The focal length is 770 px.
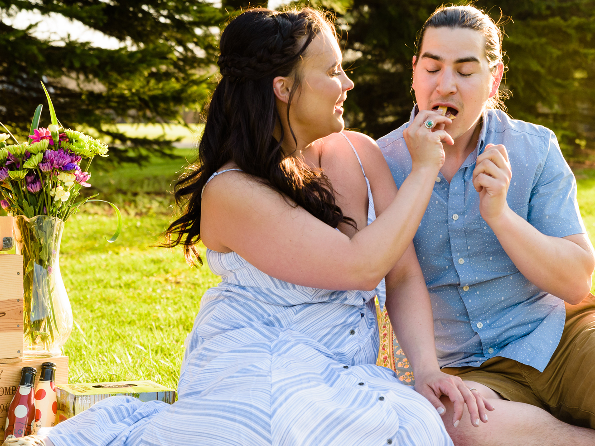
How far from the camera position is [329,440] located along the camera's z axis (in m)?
2.05

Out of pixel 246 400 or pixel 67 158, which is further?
pixel 67 158

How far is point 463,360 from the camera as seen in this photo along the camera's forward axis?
8.91 feet

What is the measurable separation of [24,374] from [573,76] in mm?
15610

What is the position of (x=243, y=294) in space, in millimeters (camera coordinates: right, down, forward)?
(-163, 218, 2362)

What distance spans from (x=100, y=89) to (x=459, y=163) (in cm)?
888

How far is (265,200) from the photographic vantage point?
7.34 ft

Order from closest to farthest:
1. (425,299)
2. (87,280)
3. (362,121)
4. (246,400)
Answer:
(246,400), (425,299), (87,280), (362,121)

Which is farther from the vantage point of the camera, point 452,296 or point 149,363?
point 149,363

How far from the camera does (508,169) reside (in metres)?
2.29

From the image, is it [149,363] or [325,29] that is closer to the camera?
[325,29]

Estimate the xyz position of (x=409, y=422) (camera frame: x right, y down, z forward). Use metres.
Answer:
(0.32, 0.56, 2.16)

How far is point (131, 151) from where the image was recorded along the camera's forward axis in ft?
34.5

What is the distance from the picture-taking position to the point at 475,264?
263cm

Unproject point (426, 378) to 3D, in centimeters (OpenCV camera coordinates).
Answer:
(40, 48, 234)

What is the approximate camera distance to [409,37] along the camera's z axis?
12.7 metres

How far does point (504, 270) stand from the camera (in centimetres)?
261

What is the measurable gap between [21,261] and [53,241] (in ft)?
0.67

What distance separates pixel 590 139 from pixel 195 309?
59.0 ft

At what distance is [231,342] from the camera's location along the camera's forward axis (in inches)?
89.7

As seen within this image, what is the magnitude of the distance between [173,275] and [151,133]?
5111 mm

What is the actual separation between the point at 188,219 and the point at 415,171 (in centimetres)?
75

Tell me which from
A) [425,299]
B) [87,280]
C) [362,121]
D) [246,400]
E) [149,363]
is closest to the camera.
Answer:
[246,400]
